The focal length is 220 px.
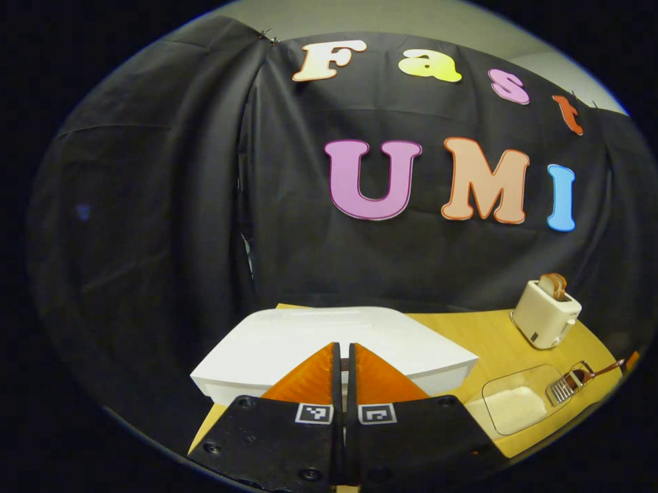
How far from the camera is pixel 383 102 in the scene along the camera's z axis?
1.710ft

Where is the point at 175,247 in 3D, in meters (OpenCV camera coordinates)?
(-0.405, 0.001, 0.474)

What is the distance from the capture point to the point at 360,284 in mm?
712

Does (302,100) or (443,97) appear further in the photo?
(302,100)

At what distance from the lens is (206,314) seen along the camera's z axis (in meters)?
0.581

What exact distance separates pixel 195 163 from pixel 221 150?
0.099 meters

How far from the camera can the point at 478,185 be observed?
1.710ft

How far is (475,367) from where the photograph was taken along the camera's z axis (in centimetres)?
34.3

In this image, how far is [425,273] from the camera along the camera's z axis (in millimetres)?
658

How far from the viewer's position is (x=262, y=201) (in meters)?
0.637

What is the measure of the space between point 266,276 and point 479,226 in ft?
2.357

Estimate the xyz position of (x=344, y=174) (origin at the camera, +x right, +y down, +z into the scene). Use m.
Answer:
(0.044, -0.250, 0.639)

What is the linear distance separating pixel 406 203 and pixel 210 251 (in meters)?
0.602

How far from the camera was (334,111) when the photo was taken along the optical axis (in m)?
0.580

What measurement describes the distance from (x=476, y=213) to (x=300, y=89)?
76.2 centimetres

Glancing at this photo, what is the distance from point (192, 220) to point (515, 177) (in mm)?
976

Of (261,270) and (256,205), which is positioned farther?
(261,270)

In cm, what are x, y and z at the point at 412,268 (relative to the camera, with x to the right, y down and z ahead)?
(26.7, 8.1, 66.5)

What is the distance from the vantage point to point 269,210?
0.648m

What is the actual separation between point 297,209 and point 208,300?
43.0 centimetres

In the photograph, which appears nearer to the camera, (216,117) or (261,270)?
(216,117)
